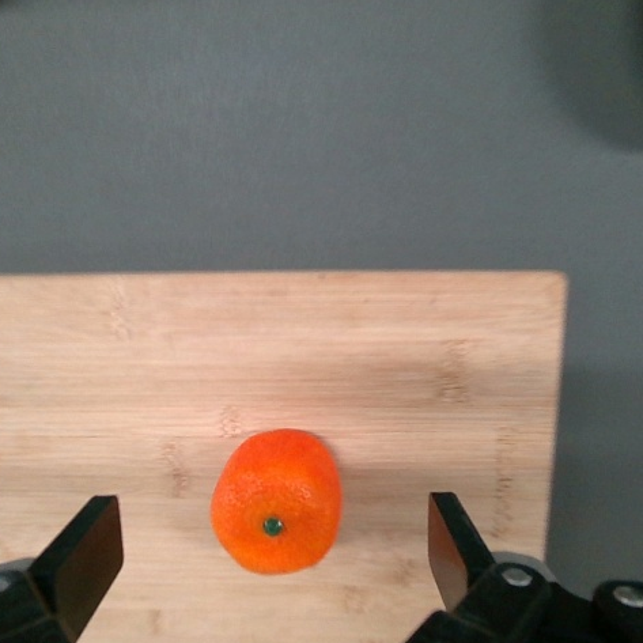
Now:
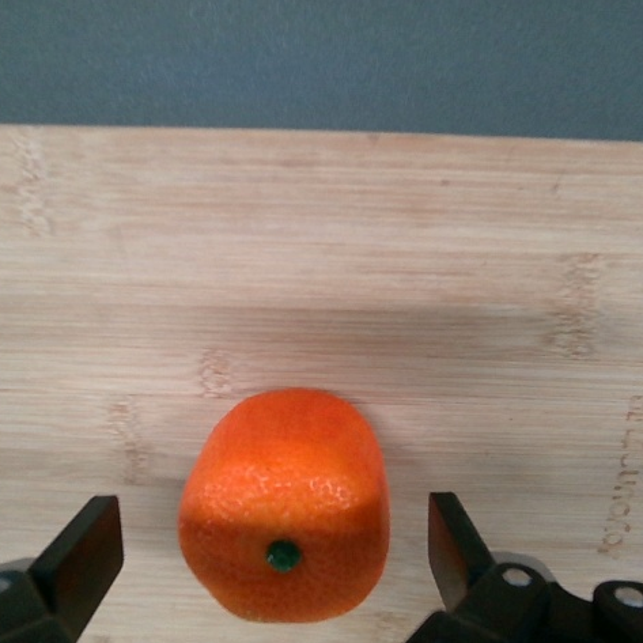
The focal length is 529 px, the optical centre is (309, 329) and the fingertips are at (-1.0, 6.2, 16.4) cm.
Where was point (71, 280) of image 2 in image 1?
[140, 366]
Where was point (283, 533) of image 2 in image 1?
[271, 512]
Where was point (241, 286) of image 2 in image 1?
[245, 366]
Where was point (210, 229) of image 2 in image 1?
[225, 332]
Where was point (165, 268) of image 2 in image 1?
[198, 357]
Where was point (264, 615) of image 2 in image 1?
[263, 567]
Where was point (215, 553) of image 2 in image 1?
[233, 528]
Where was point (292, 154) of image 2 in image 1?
[274, 288]
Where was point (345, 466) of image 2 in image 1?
[308, 473]
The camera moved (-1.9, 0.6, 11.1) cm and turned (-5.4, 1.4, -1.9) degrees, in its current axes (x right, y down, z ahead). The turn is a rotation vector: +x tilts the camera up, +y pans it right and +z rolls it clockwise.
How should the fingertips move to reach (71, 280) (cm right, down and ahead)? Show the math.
Same point in image 1: (140, 366)
Lens distortion: small
Without the rotation = (140, 366) rotated by (5.4, -1.4, 1.9) degrees = (126, 310)
Parallax in x = 126 - 71 = 55 px
Pixels from centre = 126 - 309 = -183 px
Depth = (focal length * move right - pixels from centre * move ahead) / parallax = (529 * (-1.9) - (-183) * 11.1) / 55 = (-1005.1 - (-2031.3)) / 55 = 1026.2 / 55 = 18.7 cm
Right of the camera = (x - centre x) * depth / focal length = (71 - 309) * 18.7 / 529 = -8.4 cm
Down from the camera = (y - centre y) * depth / focal length = (280 - 329) * 18.7 / 529 = -1.7 cm
From the fingertips = (right, down, depth) - fingertips = (-8.4, -1.7, 18.7) - (-1.0, 6.2, 16.4) = (-7.4, -7.9, 2.3) cm
Between the fingers? no
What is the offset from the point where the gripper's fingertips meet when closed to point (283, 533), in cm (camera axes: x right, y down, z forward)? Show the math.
Same point in image 1: (271, 512)
Lens distortion: small
Without the rotation = (271, 512) rotated by (5.4, -1.4, 1.9) degrees = (254, 457)
Parallax in y = 457 - 533 = -76 px
Pixels from centre = 457 - 329 = 128 px
Depth = (focal length * move down - pixels from centre * move ahead) / parallax = (529 * 0.6 - 128 * 11.1) / (-76) = (317.4 - 1420.8) / (-76) = -1103.4 / (-76) = 14.5 cm
Right of the camera = (x - centre x) * depth / focal length = (283 - 309) * 14.5 / 529 = -0.7 cm
Down from the camera = (y - centre y) * depth / focal length = (533 - 329) * 14.5 / 529 = 5.6 cm
From the fingertips = (right, down, depth) - fingertips = (-0.7, 5.6, 14.5) - (-1.0, 6.2, 16.4) = (0.3, -0.6, -1.9) cm
Between the fingers? yes
